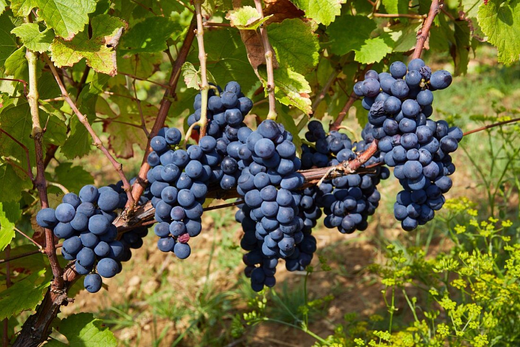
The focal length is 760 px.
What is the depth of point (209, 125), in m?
0.73
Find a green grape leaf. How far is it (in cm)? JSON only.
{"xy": [91, 46], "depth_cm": 73.0}
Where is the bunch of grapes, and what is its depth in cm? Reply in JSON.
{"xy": [269, 199], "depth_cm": 69.9}
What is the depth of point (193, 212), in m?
0.70
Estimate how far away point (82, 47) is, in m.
0.73
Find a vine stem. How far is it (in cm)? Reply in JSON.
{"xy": [40, 172], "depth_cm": 70.7}
